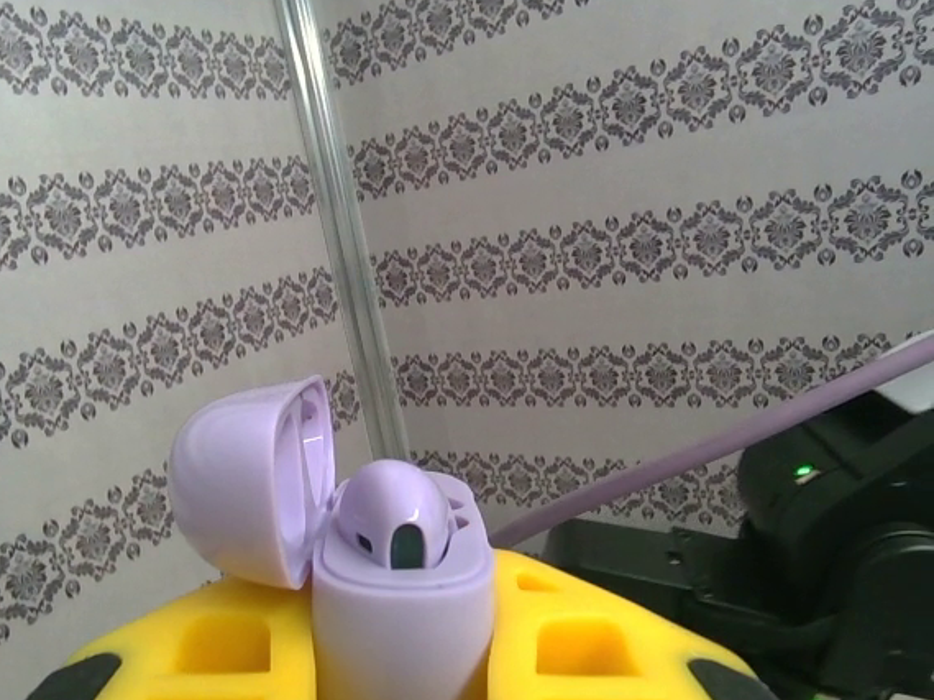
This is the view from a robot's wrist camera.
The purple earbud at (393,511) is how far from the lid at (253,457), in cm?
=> ~1.5 centimetres
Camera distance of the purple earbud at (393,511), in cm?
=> I'd estimate 6.7 centimetres.
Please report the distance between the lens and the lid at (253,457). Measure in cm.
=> Somewhere near 6.5 centimetres.
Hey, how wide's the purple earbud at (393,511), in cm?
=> Around 1.3 centimetres across.
